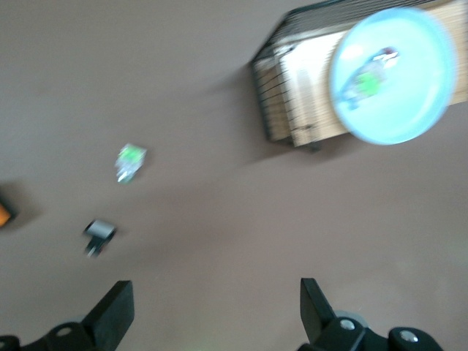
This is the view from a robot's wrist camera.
Prompt: Compute the left/right, up/down and forward/back components of the move to the plate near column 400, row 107, in the hand frame.
Response: Estimate: 10 inches to the right, 6 inches up and 11 inches forward.

